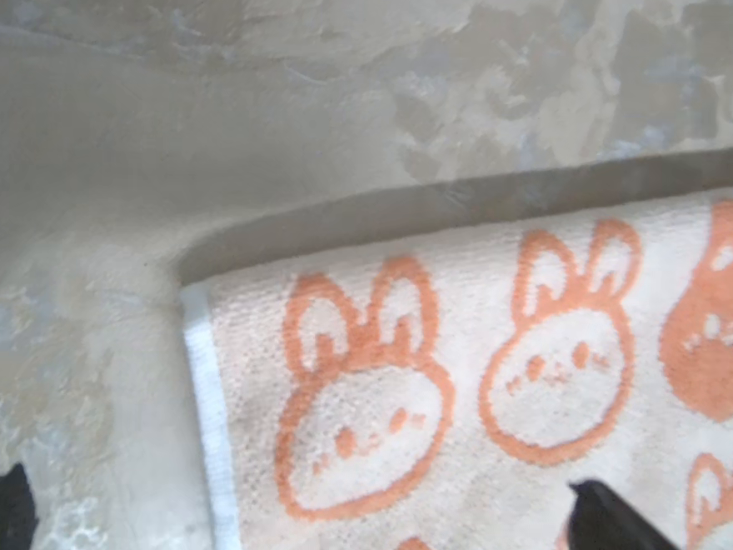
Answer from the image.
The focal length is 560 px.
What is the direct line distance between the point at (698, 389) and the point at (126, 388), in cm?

Somewhere around 17.3 cm.

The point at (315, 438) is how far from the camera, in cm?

The depth is 15.7 cm.

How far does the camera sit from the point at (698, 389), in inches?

Somewhere near 7.7 in.

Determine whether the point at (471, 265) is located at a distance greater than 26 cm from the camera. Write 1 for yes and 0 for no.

0

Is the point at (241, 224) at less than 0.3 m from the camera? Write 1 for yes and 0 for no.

1

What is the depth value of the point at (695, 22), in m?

0.170 m from the camera.

